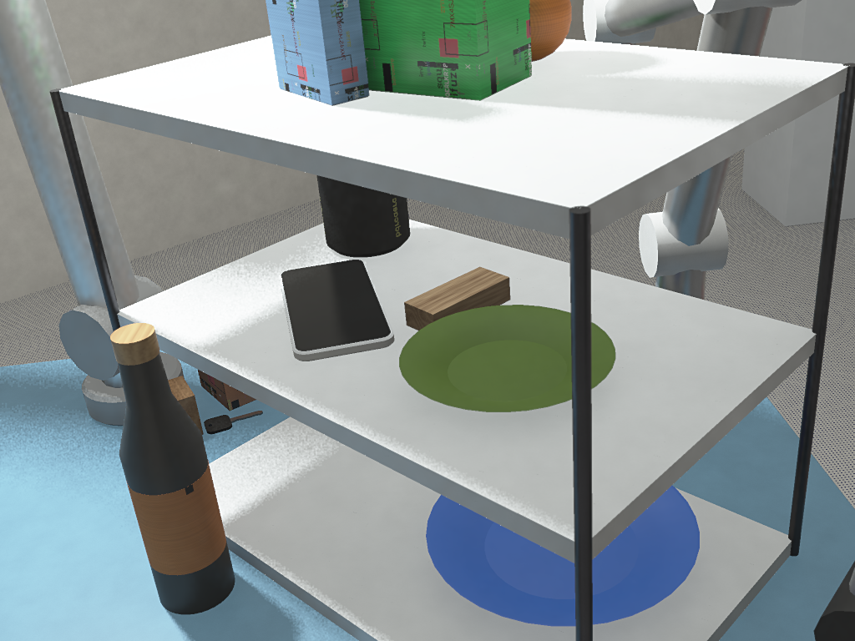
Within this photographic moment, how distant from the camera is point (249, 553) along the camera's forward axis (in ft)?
2.542

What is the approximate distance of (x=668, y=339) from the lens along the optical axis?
660 mm

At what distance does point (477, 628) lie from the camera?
679 mm

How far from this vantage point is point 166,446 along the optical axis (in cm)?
67.4

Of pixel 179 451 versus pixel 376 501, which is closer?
pixel 179 451

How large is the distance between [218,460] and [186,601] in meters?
0.183

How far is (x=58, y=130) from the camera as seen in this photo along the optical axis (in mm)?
878

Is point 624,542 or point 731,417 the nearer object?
point 731,417

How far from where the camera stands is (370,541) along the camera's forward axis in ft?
2.536

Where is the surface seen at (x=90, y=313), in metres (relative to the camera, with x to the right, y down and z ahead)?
(-0.330, -0.007, 0.936)

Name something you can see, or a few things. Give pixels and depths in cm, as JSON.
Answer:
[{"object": "phone", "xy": [334, 310], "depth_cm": 72.4}, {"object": "bottle", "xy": [169, 482], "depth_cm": 68.1}]

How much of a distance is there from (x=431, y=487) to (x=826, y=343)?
231.7 cm

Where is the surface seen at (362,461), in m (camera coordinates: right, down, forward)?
(-0.059, 0.128, 0.872)

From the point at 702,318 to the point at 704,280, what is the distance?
0.252 metres

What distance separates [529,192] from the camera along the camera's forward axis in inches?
16.62

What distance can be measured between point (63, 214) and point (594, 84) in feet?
1.826

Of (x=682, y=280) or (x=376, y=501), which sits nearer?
(x=376, y=501)

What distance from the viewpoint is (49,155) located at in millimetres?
883
